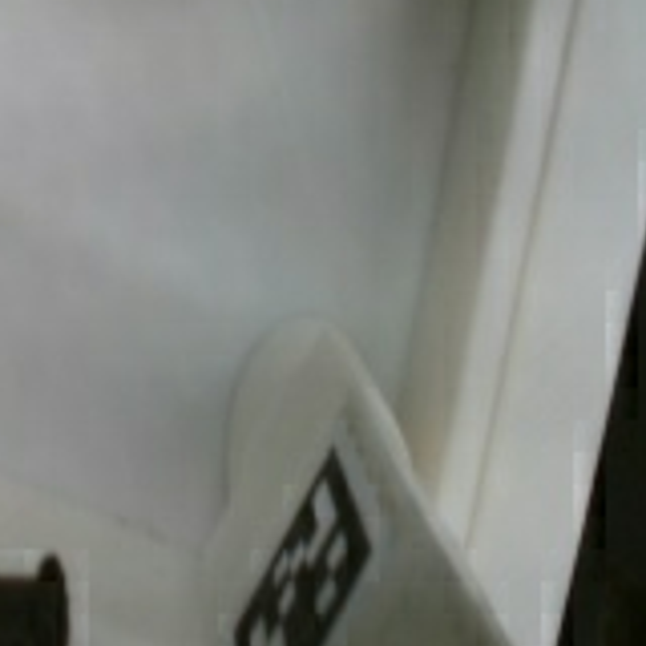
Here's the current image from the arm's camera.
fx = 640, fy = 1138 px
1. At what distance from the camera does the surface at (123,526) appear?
5.3 inches.
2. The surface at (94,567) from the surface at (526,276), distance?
3.4 inches.
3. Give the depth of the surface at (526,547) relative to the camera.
4.8 inches.
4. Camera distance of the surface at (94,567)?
4.8 inches.
